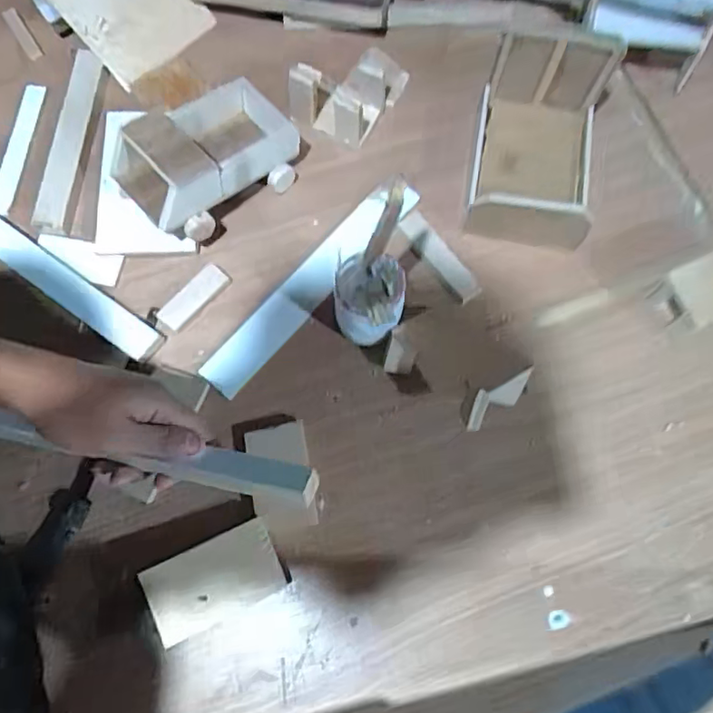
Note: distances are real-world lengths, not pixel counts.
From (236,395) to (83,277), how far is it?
205mm

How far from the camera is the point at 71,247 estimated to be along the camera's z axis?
593 mm

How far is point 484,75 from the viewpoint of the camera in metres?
0.63

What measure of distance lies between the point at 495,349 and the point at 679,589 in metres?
0.27

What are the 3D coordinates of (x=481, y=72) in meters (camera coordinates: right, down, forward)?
(0.141, -0.321, 0.637)

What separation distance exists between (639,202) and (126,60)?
59.9 cm

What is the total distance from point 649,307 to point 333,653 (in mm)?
450

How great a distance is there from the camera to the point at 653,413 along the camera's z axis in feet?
1.80

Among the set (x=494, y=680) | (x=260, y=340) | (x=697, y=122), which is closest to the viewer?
(x=494, y=680)

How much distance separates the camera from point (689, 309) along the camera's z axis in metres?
0.53

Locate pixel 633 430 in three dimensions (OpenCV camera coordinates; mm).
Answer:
(268, 72, 546)

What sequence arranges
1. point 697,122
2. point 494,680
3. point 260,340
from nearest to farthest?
point 494,680
point 260,340
point 697,122

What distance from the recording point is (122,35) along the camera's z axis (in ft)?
2.10

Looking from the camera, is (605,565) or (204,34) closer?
(605,565)

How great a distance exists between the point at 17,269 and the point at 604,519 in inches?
24.64

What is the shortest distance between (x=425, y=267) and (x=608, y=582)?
344mm

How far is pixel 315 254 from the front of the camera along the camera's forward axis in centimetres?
59.0

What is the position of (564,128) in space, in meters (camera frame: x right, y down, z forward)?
(0.218, -0.239, 0.590)

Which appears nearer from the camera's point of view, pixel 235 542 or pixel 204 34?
pixel 235 542

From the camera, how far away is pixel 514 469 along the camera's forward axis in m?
0.53

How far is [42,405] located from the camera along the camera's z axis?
35.2 centimetres

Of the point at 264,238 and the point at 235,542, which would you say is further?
the point at 264,238

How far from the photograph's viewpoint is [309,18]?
25.99 inches
